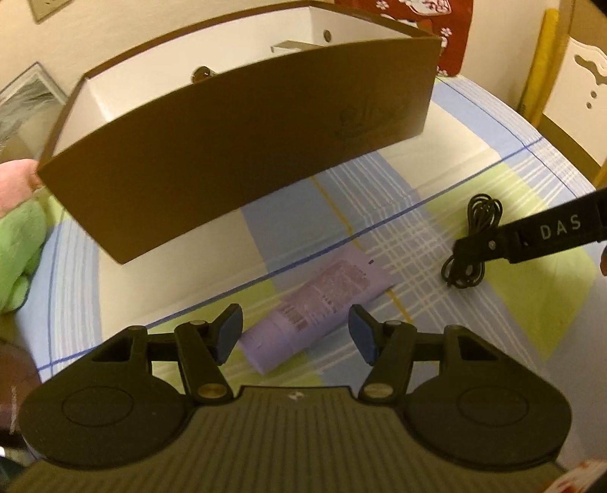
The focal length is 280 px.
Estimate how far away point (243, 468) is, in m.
0.038
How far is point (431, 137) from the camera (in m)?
0.280
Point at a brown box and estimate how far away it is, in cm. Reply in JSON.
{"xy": [148, 153], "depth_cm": 15.5}
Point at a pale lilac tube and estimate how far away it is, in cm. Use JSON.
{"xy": [310, 312], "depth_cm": 16.3}
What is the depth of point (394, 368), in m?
0.069
